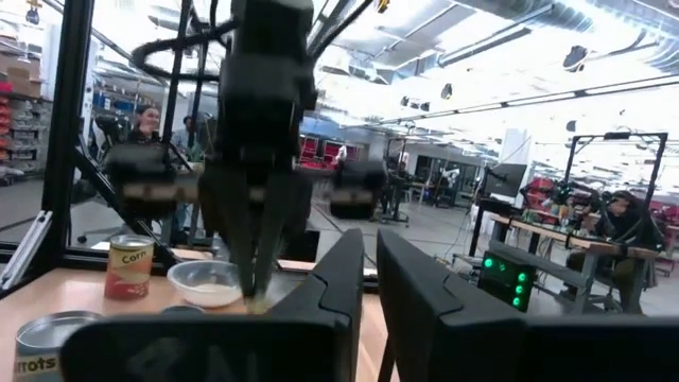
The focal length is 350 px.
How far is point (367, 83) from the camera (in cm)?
542.6
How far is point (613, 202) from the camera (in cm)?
318.4
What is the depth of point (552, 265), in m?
3.152
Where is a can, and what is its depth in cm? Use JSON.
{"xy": [131, 250], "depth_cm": 56.4}
